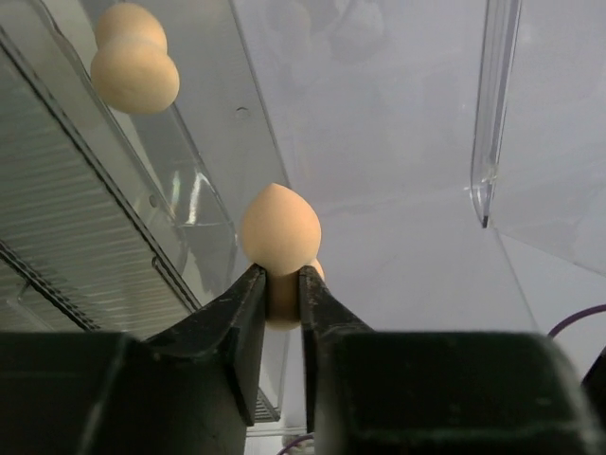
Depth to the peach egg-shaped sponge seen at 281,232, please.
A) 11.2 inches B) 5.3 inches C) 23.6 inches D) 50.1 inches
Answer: B
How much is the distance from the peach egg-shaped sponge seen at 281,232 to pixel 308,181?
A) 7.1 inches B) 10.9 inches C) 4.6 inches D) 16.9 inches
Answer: A
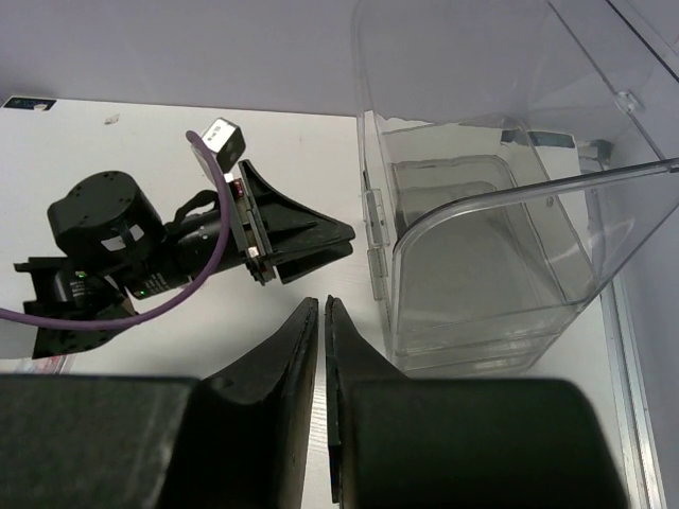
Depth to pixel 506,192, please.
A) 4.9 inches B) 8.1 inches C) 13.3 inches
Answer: B
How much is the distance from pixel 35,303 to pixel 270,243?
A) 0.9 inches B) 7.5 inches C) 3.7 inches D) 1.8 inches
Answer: B
